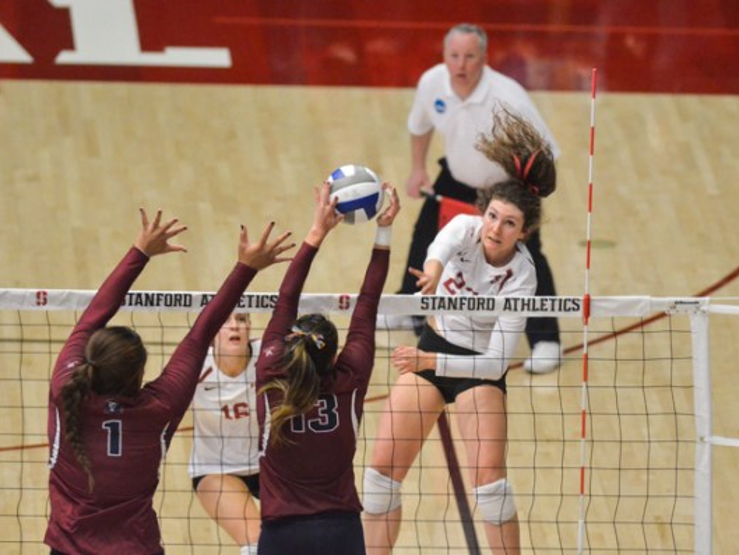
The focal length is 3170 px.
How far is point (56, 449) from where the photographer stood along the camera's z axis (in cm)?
1304

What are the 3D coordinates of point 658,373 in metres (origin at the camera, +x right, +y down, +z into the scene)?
(2.02, 0.67, 22.21)

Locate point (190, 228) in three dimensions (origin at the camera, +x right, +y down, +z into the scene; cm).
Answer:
(-145, -40, 2574)

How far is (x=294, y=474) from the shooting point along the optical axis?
13657mm

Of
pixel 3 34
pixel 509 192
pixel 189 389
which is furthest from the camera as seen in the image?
pixel 3 34

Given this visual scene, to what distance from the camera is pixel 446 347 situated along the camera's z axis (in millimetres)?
17452

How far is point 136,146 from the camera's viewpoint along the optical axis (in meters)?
27.9

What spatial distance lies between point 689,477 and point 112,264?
20.2ft

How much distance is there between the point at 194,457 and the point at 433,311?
2.83 m

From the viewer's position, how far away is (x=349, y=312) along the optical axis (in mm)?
15719

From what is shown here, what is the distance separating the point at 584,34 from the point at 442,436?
11499 mm

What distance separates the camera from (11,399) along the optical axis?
21336 millimetres

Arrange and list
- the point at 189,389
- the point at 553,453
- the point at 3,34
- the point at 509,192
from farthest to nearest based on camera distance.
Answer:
the point at 3,34
the point at 553,453
the point at 509,192
the point at 189,389

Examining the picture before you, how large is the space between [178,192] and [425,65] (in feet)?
15.5

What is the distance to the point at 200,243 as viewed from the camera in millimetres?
25192

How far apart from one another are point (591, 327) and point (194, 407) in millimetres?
6003

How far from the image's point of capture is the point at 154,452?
1307 centimetres

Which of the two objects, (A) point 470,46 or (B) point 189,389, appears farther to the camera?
(A) point 470,46

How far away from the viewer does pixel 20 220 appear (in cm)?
2579

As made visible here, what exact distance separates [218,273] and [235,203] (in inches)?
77.9

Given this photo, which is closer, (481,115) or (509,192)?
(509,192)

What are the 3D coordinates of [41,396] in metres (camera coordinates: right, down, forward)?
(-2.23, 0.80, 21.52)

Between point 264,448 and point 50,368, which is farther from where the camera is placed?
point 50,368
